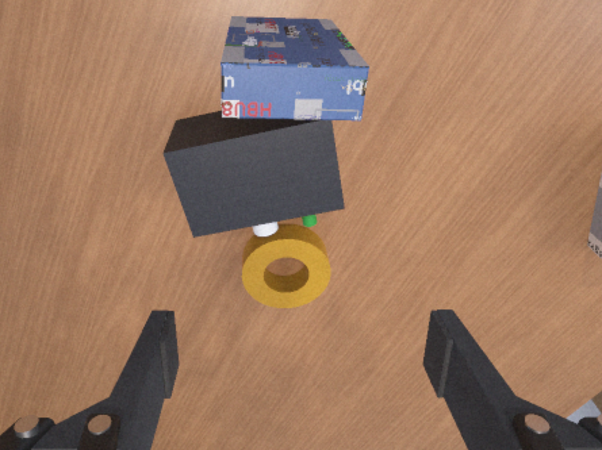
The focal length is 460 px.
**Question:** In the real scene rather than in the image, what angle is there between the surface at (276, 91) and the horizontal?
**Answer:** around 0°

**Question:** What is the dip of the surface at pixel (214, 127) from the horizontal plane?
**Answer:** around 90°

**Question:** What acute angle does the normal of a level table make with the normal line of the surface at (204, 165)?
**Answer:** around 0°

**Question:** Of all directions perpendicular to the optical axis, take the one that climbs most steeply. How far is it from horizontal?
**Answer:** around 34°

